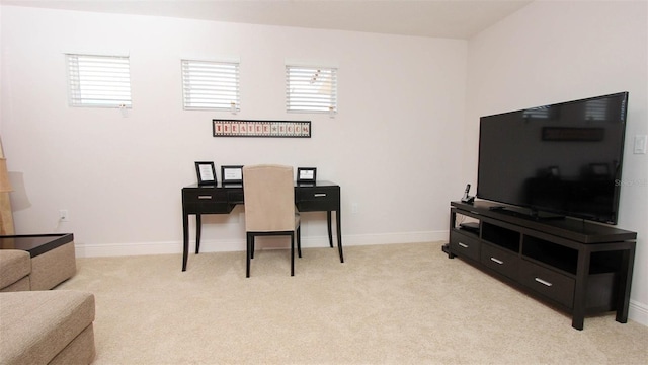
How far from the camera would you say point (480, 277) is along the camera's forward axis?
236 centimetres

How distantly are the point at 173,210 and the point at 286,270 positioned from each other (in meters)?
1.39

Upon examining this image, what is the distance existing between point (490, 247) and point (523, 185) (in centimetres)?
57

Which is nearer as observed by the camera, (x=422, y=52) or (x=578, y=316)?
(x=578, y=316)

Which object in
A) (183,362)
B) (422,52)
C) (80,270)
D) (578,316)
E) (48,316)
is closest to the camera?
(48,316)

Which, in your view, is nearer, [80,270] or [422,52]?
[80,270]

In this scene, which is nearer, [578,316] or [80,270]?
[578,316]

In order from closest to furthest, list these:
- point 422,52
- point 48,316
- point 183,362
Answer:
point 48,316
point 183,362
point 422,52

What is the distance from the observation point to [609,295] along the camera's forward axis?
1700 millimetres

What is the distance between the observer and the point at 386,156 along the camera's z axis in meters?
3.22

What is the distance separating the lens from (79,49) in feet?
8.59

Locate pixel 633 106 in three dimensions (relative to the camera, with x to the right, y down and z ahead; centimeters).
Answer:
(198, -48, 176)

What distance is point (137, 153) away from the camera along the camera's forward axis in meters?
2.79

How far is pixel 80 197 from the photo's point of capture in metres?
2.76

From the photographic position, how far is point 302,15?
2662 millimetres

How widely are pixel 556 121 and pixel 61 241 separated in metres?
3.90

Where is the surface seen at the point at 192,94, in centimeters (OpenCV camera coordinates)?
(-136, -91, 285)

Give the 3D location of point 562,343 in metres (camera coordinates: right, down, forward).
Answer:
(1.32, 0.89, 1.52)

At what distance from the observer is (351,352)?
1.45 m

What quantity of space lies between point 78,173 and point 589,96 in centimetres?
447

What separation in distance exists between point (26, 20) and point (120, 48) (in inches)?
31.4

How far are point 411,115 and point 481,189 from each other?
1.14m

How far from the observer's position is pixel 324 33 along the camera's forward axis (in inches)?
117
